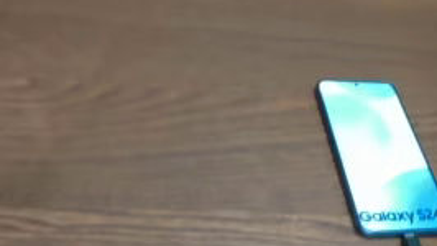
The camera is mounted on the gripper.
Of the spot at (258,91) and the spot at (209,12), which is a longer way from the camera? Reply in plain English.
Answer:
The spot at (209,12) is the farther one.
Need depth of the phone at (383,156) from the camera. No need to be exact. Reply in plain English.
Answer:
I'd say 16 inches.
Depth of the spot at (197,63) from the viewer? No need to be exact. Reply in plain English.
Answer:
The spot at (197,63) sits about 19 inches away.
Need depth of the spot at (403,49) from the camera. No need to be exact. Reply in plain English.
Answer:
It's roughly 21 inches from the lens.
